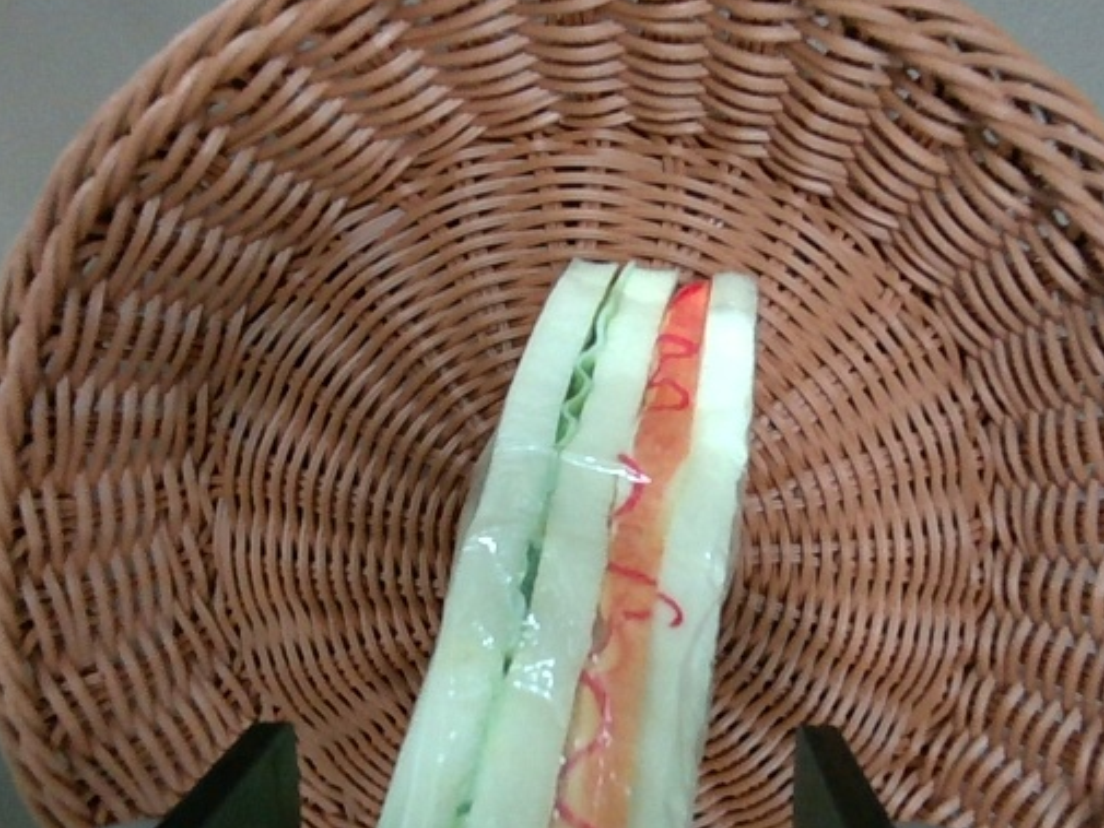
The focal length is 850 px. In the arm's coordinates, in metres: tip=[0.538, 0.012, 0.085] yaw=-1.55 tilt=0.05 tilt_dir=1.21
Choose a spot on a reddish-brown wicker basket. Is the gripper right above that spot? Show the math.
Reddish-brown wicker basket: at (263, 368)
Spot straight below the gripper: (553, 737)
Error right in the picture ≈ -0.087 m
Error up in the picture ≈ 0.070 m
Picture right, in the arm's axes = (cos(yaw), sin(yaw)) = (cos(-1.55), sin(-1.55)) = (0.021, -1.000)
Picture up, in the arm's axes = (-sin(yaw), cos(yaw)) = (1.000, 0.021)
Move = error right · picture right + error up · picture up = -0.087 · (0.021, -1.000) + 0.070 · (1.000, 0.021) = (0.068, 0.088) m
New position = tip + move = (0.538, 0.012) + (0.068, 0.088) = (0.606, 0.100) m
Distance to move = √(0.068² + 0.088²) = 0.111 m
Lined up (within 0.02 m)? 0.111 ≥ 0.02, so no
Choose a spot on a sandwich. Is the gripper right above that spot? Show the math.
Sandwich: at (591, 630)
Spot straight below the gripper: (553, 737)
Error right in the picture ≈ 0.009 m
Error up in the picture ≈ 0.028 m
Picture right, in the arm's axes = (cos(yaw), sin(yaw)) = (cos(-1.55), sin(-1.55)) = (0.021, -1.000)
Picture up, in the arm's axes = (-sin(yaw), cos(yaw)) = (1.000, 0.021)
Move = error right · picture right + error up · picture up = 0.009 · (0.021, -1.000) + 0.028 · (1.000, 0.021) = (0.028, -0.008) m
New position = tip + move = (0.538, 0.012) + (0.028, -0.008) = (0.566, 0.004) m
Distance to move = √(0.028² + (-0.008)²) = 0.029 m
Lined up (within 0.02 m)? 0.029 ≥ 0.02, so no
